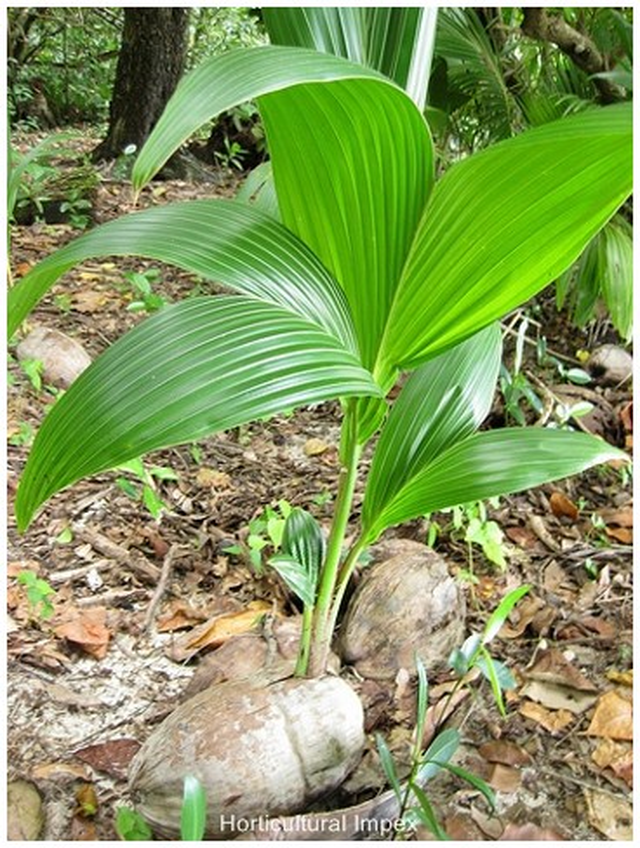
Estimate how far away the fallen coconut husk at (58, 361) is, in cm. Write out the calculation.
Edges: (27, 333), (80, 376)
True size ≈ 14.4 cm
Size in pixels = sqrt((80 - 27)^2 + (376 - 333)^2) = 68 px
Focal length ≈ 760 px
Distance = focal length * true size / size in pixels = 760 * 14.4 / 68 = 160.9 cm
